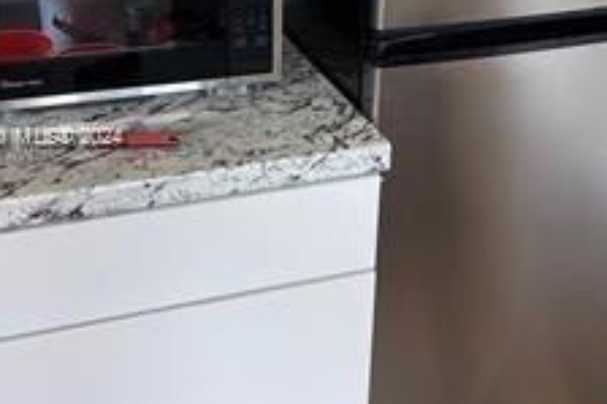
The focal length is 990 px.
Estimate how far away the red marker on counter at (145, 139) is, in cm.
122.9
